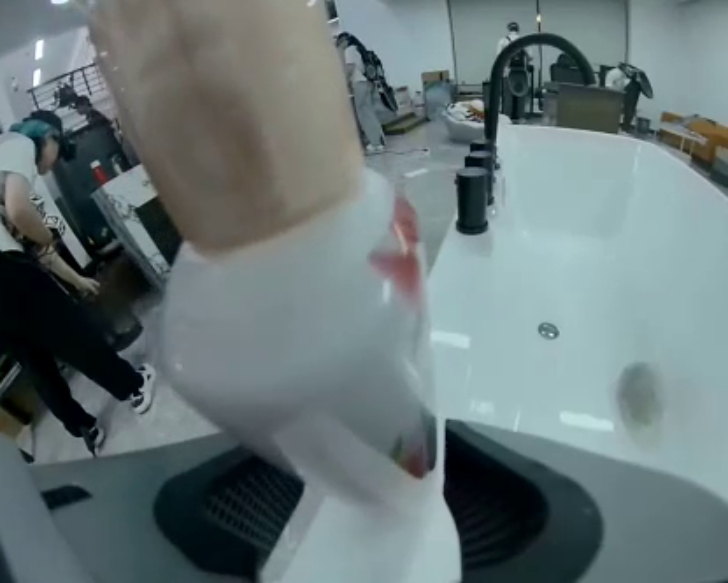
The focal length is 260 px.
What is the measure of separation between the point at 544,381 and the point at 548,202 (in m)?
0.788

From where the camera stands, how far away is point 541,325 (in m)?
0.723

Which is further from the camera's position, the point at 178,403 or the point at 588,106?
the point at 588,106

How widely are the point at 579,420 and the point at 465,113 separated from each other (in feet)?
11.576

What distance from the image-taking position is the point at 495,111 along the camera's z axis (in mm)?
465

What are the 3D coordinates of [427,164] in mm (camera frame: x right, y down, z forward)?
(638, -1297, 2500)

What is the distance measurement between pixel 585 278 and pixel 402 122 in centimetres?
460.8

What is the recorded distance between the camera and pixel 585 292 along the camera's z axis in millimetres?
762

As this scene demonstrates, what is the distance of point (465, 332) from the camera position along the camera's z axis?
252 mm

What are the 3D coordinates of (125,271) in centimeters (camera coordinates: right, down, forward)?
(-173.0, -14.6, 155.2)

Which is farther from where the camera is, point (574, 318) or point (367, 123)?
point (367, 123)

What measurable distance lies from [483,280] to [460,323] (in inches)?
2.85

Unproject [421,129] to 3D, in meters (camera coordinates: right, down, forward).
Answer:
(0.991, -2.821, 4.114)

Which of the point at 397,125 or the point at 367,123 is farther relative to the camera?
the point at 397,125

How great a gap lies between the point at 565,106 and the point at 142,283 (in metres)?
3.281

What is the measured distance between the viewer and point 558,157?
0.858 m

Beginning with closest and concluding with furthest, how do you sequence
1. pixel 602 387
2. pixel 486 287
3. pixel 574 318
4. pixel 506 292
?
pixel 486 287 → pixel 602 387 → pixel 574 318 → pixel 506 292

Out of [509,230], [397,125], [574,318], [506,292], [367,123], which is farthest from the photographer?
[397,125]

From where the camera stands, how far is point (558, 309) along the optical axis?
0.745 meters

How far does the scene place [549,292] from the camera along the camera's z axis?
0.805 metres

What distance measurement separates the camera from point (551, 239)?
99.5cm

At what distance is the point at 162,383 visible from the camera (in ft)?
3.301

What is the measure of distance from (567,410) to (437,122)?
5.349m
